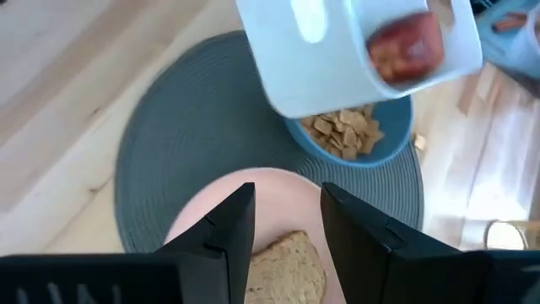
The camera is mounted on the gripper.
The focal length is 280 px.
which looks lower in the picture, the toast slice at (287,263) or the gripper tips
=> In the picture, the toast slice at (287,263) appears lower than the gripper tips.
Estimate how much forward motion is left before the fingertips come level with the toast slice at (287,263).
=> 12 cm more.
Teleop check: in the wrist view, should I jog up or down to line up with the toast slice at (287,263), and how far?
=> Shift 14 cm down to line up.
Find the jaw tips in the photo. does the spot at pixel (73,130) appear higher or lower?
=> The spot at pixel (73,130) is higher in the photo.
